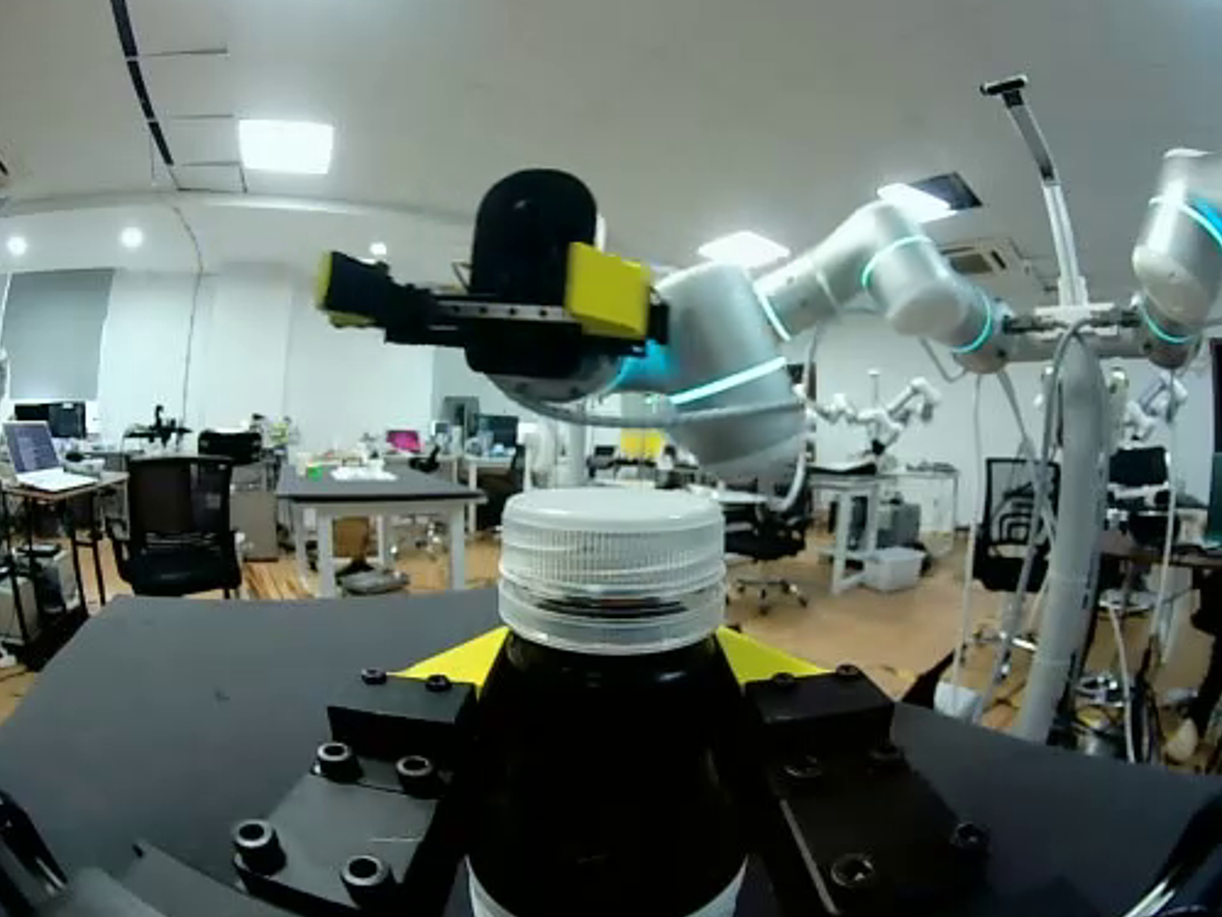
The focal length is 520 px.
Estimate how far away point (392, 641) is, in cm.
49.8
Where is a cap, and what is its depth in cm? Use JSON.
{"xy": [612, 568], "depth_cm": 8.7}
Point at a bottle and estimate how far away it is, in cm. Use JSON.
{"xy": [607, 808], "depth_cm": 7.6}
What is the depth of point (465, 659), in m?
0.096
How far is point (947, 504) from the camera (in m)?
4.565
